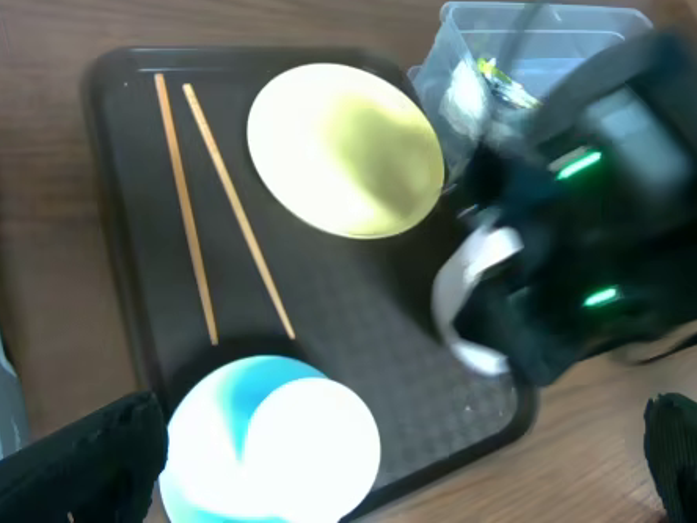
Prompt: Determine whether the round yellow plate at 344,148 is narrower than 9.1 centimetres. Return a boolean.
Response: false

Prompt: How much distance separates the camera from the thin wooden chopstick at 187,88? No need to be exact. Say it as you would aloud.
Response: forty-four centimetres

Prompt: How far does the camera sit from the round yellow plate at 344,148? No need to be exact. Say it as you would aloud.
Response: forty-eight centimetres

